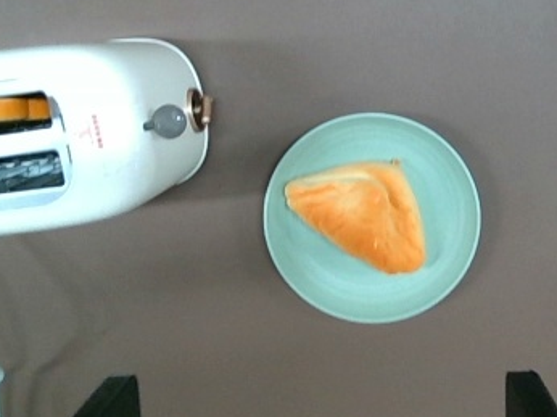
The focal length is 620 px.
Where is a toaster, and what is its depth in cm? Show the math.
Location: (119, 137)
Edges: (18, 48), (38, 229)
Apparent size = √((38 − 18)² + (229 − 48)²) = 182 px
Actual size ≈ 12.7 cm
Depth = focal length × actual size / apparent size = 620 × 12.7 / 182 = 43.3 cm
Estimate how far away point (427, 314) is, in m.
0.608
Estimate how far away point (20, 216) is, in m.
0.438
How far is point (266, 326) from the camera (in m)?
0.617
